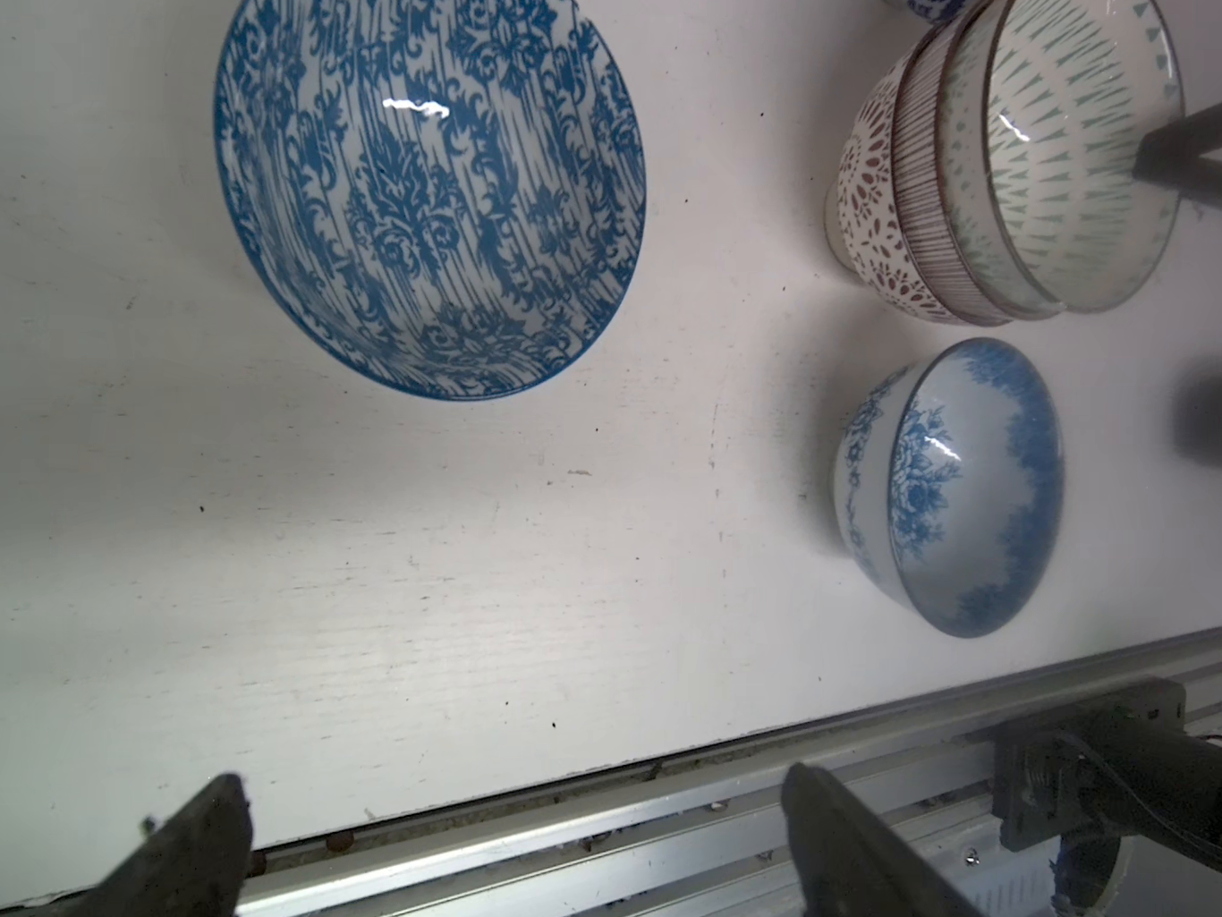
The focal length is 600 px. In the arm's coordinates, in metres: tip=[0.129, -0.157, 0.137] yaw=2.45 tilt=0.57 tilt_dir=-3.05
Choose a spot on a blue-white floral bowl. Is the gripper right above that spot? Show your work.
Blue-white floral bowl: pixel (431, 146)
Spot straight below the gripper: (376, 582)
Gap right in the picture ~ 0.020 m
Gap up in the picture ~ 0.139 m
Picture right, in the arm's axes = (cos(yaw), sin(yaw)) = (cos(2.45), sin(2.45)) = (-0.770, 0.638)
Picture up, in the arm's axes = (-sin(yaw), cos(yaw)) = (-0.638, -0.770)
Move = gap right * picture right + gap up * picture up = 0.020 * (-0.770, 0.638) + 0.139 * (-0.638, -0.770) = (-0.104, -0.094) m
Goal = tip + move = (0.129, -0.157) + (-0.104, -0.094) = (0.025, -0.251) m
Length of the move = sqrt((-0.104)**2 + (-0.094)**2) = 0.140 m
Lined up (within 0.02 m)? 0.140 >= 0.02, so no
